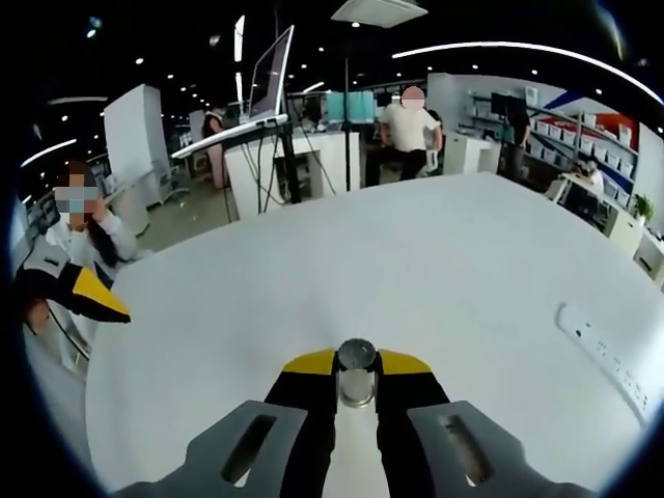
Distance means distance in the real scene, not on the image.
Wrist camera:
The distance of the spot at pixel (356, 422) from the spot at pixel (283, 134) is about 69 centimeters.
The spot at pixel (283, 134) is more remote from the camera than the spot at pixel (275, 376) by 42 centimeters.
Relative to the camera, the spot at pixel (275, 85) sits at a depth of 38 centimeters.
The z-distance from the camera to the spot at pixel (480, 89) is 325 centimeters.
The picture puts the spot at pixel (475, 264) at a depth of 26 centimeters.
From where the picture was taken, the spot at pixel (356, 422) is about 12 centimeters away.
